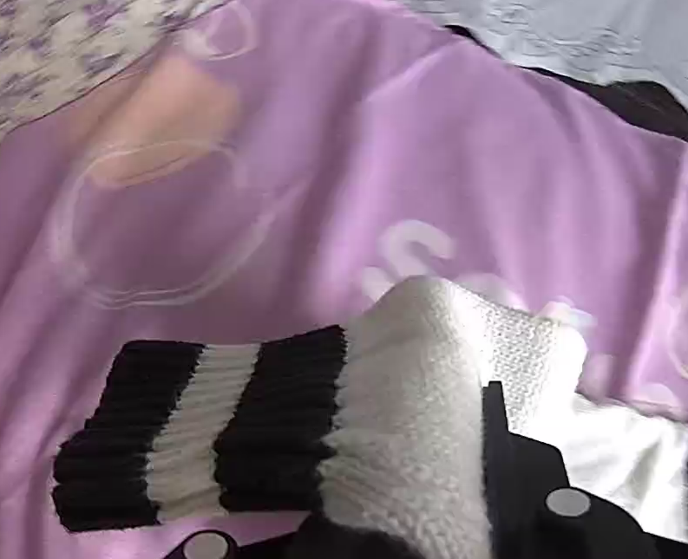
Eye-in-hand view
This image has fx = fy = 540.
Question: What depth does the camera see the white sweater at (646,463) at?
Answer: The white sweater at (646,463) sits about 25.5 centimeters away.

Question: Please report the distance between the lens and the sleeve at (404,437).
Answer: Looks like 8.9 centimeters.

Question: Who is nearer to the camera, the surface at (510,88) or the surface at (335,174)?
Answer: It looks like the surface at (335,174) is nearer.

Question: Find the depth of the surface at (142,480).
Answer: The camera is 9.6 centimeters from the surface at (142,480).

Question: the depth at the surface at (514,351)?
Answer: About 14.0 centimeters.

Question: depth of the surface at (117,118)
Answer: Its depth is about 37.9 centimeters.

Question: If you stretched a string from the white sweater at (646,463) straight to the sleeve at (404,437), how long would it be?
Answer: It's about 24.3 centimeters.

